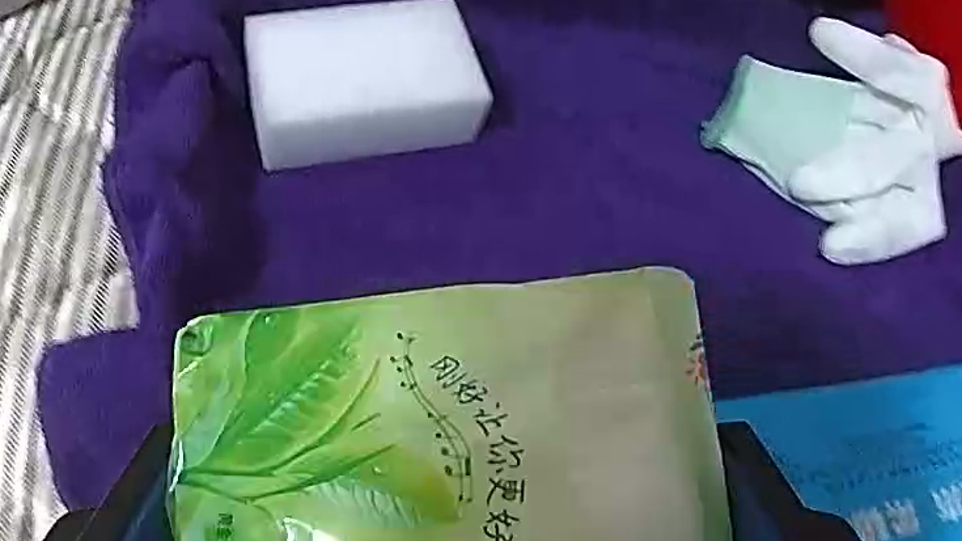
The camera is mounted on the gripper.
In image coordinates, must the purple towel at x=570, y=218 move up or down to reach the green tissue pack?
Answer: down
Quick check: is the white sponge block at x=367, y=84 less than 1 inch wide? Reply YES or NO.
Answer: NO
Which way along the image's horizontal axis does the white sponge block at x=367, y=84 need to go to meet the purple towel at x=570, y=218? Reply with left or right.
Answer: right
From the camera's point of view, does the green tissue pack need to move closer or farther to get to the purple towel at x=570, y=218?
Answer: farther
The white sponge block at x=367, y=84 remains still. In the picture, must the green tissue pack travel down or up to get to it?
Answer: up
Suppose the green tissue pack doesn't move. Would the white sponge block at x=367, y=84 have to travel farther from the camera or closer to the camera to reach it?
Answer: closer
